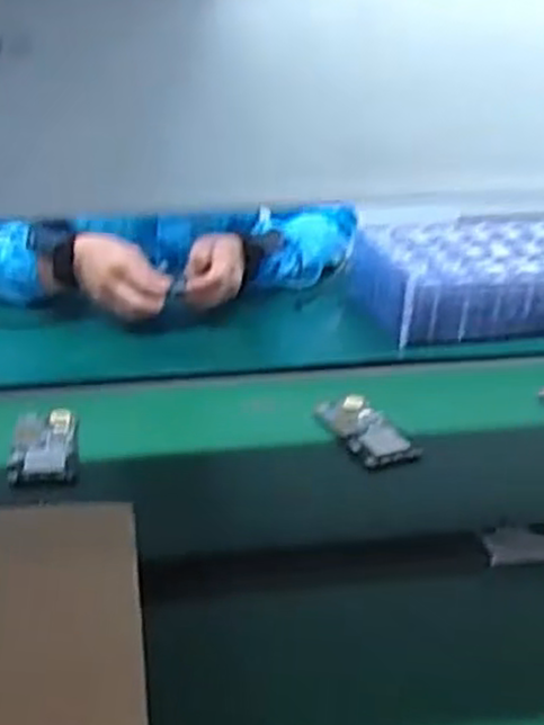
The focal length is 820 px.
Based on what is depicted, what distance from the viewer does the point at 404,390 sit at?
0.979 meters

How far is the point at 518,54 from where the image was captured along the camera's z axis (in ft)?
0.678

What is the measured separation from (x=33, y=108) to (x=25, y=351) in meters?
1.087

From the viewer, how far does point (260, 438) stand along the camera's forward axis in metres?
0.878

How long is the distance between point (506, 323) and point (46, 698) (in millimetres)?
755

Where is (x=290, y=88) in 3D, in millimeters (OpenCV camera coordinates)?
(3, -58, 195)

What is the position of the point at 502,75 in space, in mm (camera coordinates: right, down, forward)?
(52, -63, 208)

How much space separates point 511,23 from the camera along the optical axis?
0.670 feet

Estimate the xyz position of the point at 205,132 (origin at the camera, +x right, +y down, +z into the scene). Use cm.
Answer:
(-1.5, -4.9, 19.3)

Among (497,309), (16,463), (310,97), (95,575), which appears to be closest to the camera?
(310,97)

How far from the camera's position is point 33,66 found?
178mm

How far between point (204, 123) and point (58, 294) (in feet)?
3.171

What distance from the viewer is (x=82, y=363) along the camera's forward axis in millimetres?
1187

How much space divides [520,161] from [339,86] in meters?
0.049

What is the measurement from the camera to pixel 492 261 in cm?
111.9

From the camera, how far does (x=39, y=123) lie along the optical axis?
185mm

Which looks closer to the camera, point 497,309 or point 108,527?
point 108,527

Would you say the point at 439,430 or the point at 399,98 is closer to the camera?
the point at 399,98

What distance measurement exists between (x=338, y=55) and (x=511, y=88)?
0.139 ft

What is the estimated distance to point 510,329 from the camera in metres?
1.107

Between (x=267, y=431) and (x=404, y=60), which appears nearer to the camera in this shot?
(x=404, y=60)

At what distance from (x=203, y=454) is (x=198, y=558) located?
0.583 feet

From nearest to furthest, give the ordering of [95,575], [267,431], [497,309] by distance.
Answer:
[95,575] → [267,431] → [497,309]
